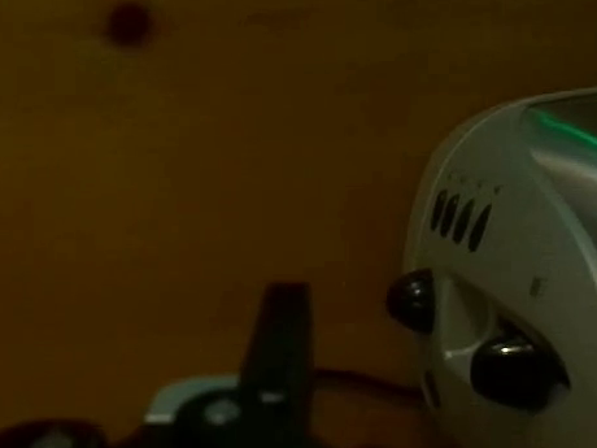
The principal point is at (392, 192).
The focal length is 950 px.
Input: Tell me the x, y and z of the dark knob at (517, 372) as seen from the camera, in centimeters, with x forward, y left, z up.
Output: 27.2, -3.6, -5.1
